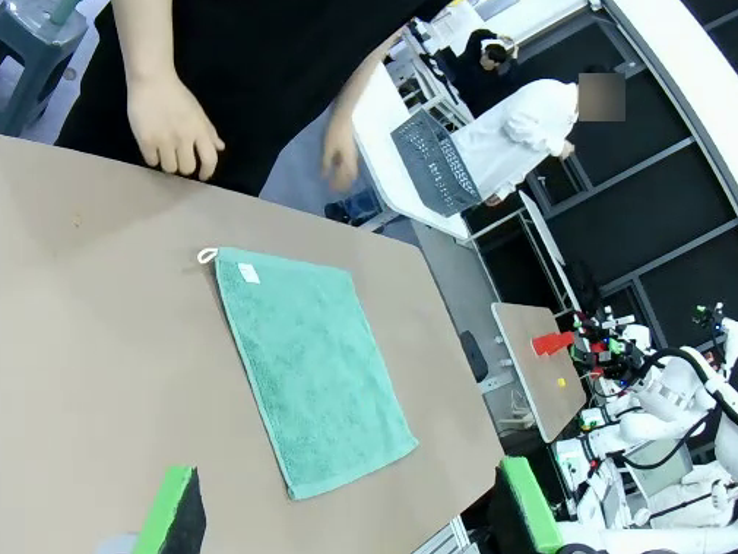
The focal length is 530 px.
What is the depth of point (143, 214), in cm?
60.1
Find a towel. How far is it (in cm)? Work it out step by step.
Position in the image: (312, 372)
Opposite edges: (277, 256), (357, 479)
Size in pixels = √((357 − 277)² + (479 − 256)²) = 237 px
Physical size ≈ 34.6 cm
Distance from the camera = focal length × physical size / size in pixels = 530 × 34.6 / 237 = 77.4 cm
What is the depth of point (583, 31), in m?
3.796
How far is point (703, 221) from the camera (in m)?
3.419
